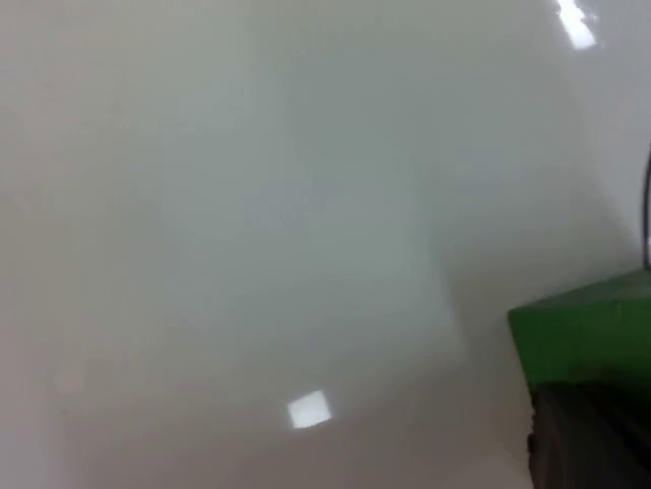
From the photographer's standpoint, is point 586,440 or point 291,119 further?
point 291,119

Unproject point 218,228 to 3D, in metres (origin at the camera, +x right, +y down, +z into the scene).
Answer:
(-0.023, -0.005, 0.127)

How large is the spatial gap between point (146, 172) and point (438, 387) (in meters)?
0.08

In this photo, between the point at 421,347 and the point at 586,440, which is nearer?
the point at 586,440

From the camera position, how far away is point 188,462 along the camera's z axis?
0.12 meters

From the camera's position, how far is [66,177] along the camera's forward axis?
11.9 cm

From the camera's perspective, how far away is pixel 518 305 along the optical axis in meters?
0.15

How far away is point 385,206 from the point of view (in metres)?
0.14

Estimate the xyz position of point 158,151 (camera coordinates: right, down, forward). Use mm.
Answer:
(-34, -21, 125)

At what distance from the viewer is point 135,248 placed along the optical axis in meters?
0.12

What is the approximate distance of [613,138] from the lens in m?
0.17

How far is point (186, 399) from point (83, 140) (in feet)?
0.18

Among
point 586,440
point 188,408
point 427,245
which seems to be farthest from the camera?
point 427,245

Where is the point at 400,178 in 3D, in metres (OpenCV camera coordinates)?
(0.016, -0.018, 0.143)

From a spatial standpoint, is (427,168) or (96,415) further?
(427,168)

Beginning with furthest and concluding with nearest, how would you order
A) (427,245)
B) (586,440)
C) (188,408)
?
1. (427,245)
2. (188,408)
3. (586,440)

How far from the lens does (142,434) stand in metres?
0.12

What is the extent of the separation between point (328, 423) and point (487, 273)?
51mm

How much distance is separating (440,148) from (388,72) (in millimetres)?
22

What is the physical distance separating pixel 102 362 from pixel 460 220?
0.08m

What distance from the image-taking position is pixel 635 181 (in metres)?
0.17

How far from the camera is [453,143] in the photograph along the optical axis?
0.489ft
